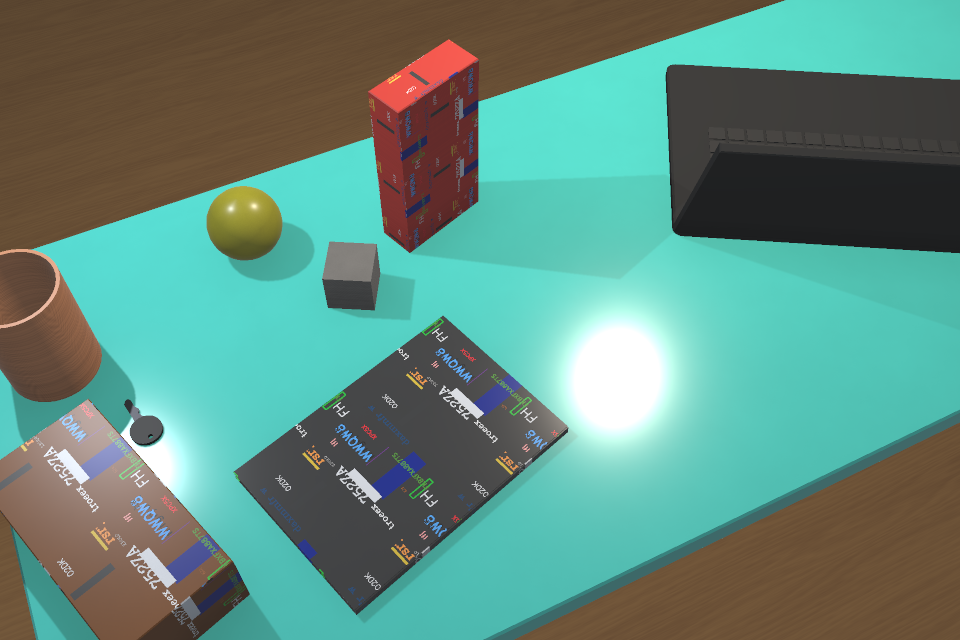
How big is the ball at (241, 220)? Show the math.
Physical span ~ 6.4 cm
Endpoints: (217, 196), (270, 249)
Span in the image = sqrt((270 - 217)**2 + (249 - 196)**2) = 75 px
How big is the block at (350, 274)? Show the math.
Physical span ~ 5.7 cm
Endpoints: (349, 308), (352, 243)
Span in the image = sqrt((352 - 349)**2 + (308 - 243)**2) = 65 px
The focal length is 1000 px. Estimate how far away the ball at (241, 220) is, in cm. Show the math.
Distance from the camera = focal length * physical span / span in the image = 1000 * 6.4 / 75 = 85.3 cm
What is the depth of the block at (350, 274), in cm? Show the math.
Distance from the camera = focal length * physical span / span in the image = 1000 * 5.7 / 65 = 87.7 cm
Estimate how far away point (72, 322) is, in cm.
79.7
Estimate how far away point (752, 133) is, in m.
1.001
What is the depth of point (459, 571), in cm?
75.0
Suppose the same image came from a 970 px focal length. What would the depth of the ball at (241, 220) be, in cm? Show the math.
Distance from the camera = focal length * physical span / span in the image = 970 * 6.4 / 75 = 82.8 cm
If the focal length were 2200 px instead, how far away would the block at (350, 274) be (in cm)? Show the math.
Distance from the camera = focal length * physical span / span in the image = 2200 * 5.7 / 65 = 192.9 cm
